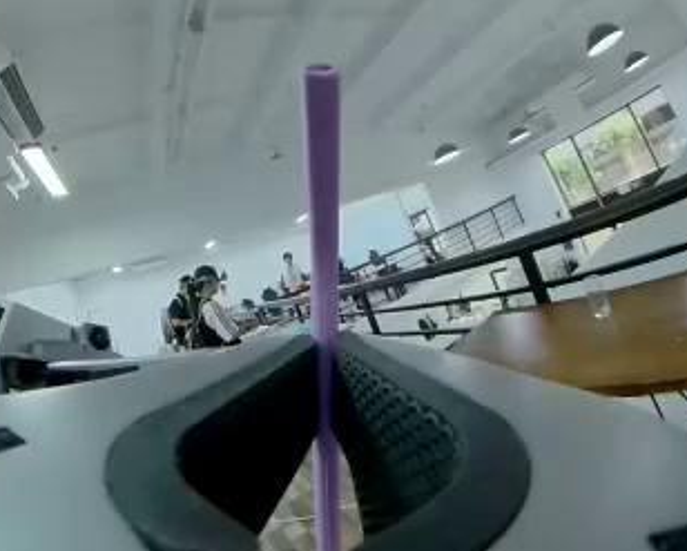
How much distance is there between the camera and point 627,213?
1.061 meters

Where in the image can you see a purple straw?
(322, 273)

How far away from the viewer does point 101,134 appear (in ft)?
10.542

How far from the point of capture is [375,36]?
11.879ft

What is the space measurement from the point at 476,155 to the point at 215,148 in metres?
5.370

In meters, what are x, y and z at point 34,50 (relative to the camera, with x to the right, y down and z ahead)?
(-2.609, -1.661, 1.690)

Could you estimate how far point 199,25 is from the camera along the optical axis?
2.162 m

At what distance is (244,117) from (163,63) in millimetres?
2061

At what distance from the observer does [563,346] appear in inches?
40.13

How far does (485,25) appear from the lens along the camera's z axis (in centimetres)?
389.4

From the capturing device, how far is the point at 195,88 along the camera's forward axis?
3.068 metres

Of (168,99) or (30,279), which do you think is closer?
(168,99)

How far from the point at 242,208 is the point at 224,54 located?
2.872 metres

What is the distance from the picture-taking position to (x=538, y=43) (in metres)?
4.733

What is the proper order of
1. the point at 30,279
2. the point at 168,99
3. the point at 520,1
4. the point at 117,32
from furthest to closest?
the point at 30,279, the point at 520,1, the point at 168,99, the point at 117,32

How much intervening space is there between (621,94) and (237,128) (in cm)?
811.5

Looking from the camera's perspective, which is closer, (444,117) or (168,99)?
(168,99)

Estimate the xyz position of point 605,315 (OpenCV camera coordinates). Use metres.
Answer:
(0.872, 0.184, 1.015)
